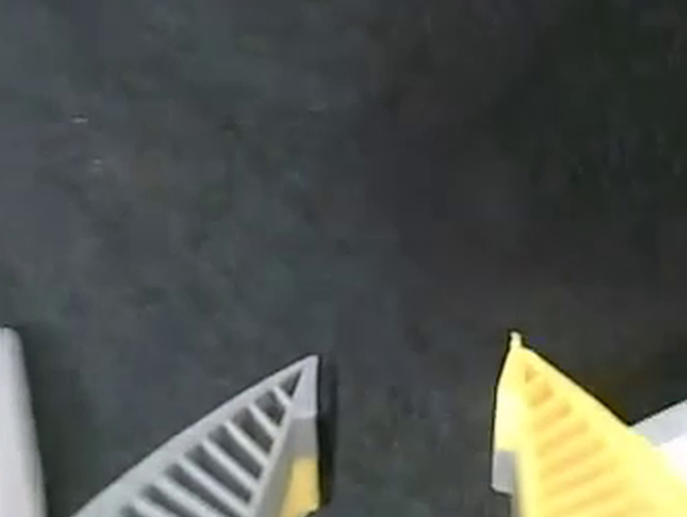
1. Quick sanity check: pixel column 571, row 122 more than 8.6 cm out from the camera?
yep
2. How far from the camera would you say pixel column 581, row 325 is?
14.7 cm
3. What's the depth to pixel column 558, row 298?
14.8 cm
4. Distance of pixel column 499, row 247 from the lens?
15.0 cm
